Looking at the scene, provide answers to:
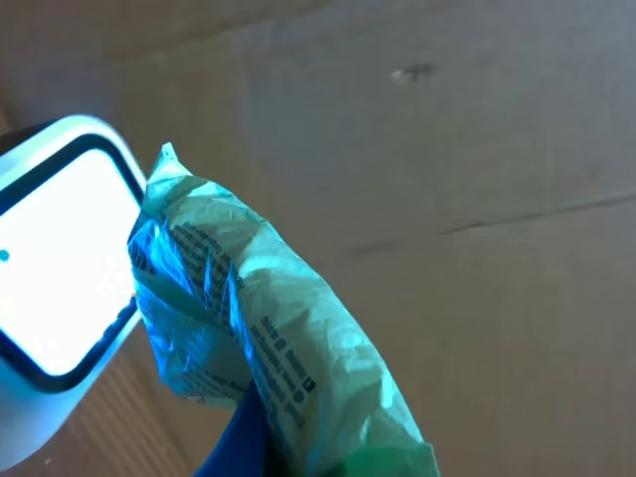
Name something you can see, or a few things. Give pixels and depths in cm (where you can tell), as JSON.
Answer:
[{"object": "dark-rimmed glowing window", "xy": [19, 292]}, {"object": "crinkly green plastic packet", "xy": [264, 351], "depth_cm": 7.2}]

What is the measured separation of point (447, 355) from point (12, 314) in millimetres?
272

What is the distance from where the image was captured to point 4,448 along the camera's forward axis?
0.137 metres

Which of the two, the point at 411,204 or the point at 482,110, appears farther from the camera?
the point at 411,204

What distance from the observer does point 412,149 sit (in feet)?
0.839

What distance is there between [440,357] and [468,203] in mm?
120

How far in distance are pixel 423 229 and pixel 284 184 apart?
9.3 cm

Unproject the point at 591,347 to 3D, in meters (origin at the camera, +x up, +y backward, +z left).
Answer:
(-0.077, -0.306, -0.193)

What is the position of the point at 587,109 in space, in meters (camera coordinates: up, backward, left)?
(0.072, -0.241, -0.150)

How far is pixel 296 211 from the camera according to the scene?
0.274 meters

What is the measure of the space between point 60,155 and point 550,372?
338mm

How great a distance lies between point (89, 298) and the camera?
166 millimetres

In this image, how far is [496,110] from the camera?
9.63 inches

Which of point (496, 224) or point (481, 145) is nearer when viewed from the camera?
point (481, 145)

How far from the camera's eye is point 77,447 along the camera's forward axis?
0.770 feet

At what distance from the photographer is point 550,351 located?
0.311 m

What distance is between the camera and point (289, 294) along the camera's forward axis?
0.075 meters

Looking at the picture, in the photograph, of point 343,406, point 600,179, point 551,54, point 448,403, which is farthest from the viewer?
point 448,403
